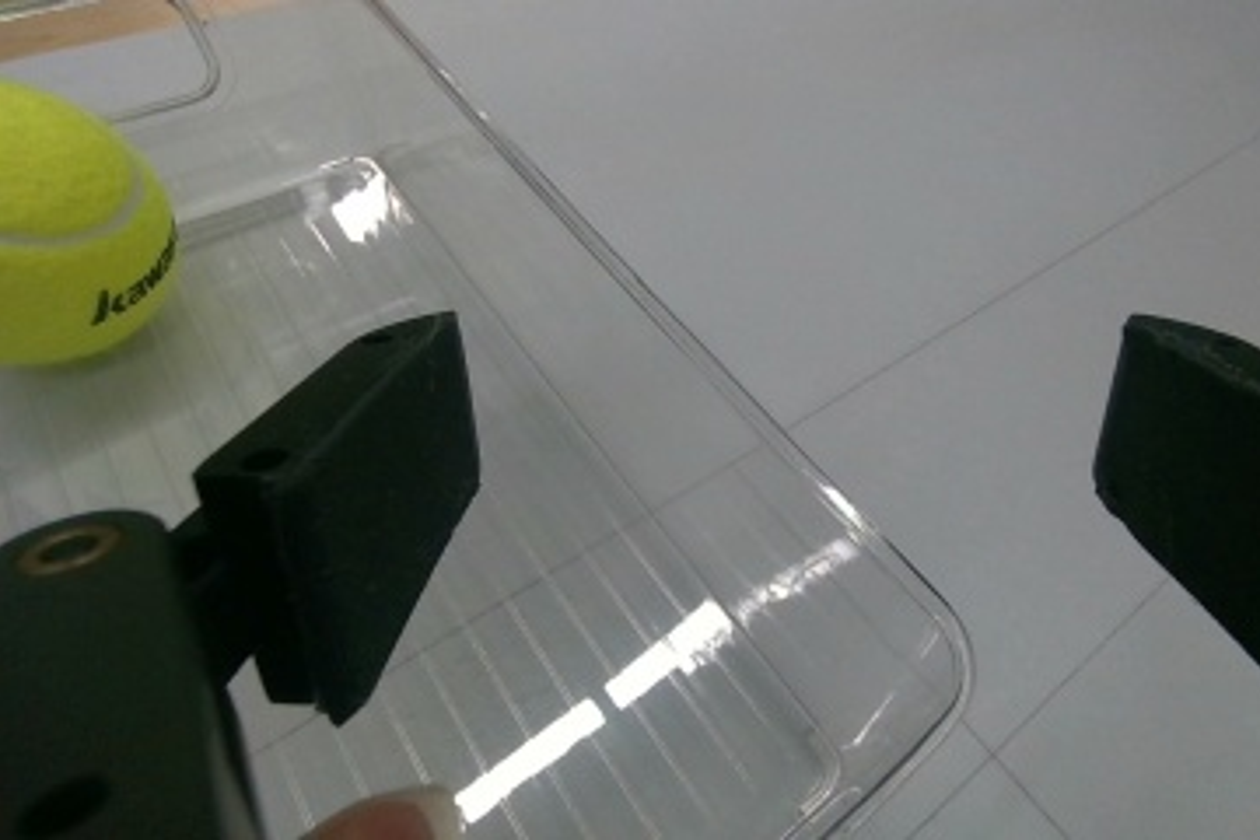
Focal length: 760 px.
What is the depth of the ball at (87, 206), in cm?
17.9
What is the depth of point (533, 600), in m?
0.172
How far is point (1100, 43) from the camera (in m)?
0.359
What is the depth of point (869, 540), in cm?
18.9
